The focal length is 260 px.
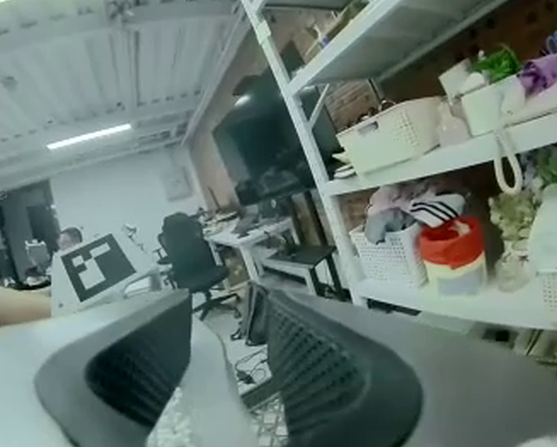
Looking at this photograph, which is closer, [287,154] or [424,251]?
[424,251]

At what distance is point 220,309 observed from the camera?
8.494 ft

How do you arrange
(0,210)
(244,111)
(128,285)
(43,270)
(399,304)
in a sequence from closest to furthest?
1. (128,285)
2. (399,304)
3. (244,111)
4. (43,270)
5. (0,210)

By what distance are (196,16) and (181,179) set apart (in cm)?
299.4

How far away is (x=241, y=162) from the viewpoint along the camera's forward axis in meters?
1.809

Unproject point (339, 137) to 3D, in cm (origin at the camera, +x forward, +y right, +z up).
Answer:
(76.4, 19.5, 25.7)

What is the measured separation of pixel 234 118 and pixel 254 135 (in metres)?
0.250

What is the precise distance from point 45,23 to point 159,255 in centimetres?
361.7

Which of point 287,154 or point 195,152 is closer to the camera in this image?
point 287,154

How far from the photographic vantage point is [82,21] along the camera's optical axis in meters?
1.173

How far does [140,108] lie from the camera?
122.81 inches

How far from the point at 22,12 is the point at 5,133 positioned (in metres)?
2.136

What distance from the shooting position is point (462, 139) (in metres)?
0.565

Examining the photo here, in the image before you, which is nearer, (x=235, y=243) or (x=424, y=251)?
(x=424, y=251)

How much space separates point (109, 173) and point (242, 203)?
303.4 centimetres

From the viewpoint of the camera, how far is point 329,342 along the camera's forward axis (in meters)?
0.085

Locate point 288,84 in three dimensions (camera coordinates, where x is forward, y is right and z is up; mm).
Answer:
(893, 54, 524)

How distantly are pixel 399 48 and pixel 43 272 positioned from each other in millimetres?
3845

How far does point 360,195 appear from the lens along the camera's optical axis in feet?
5.546

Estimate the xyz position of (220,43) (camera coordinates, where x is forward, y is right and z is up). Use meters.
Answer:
(2.290, -0.578, 1.937)

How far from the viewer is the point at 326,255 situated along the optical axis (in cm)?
151.1

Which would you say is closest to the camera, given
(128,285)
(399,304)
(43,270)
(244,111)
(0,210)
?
(128,285)

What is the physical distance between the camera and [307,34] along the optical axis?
91.3 centimetres
